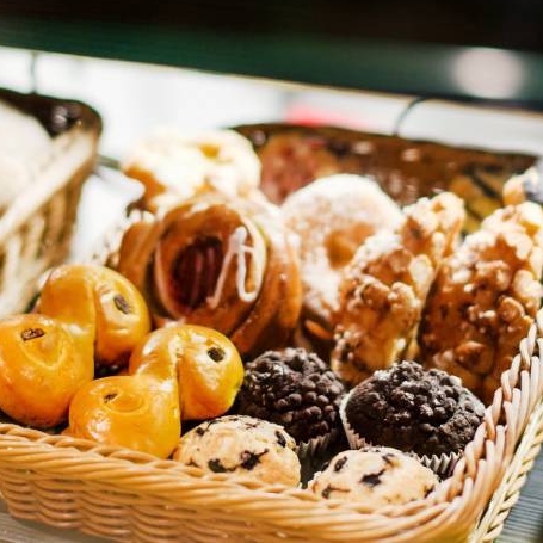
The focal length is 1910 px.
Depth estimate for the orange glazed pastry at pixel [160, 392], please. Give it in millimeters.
approx. 950 mm
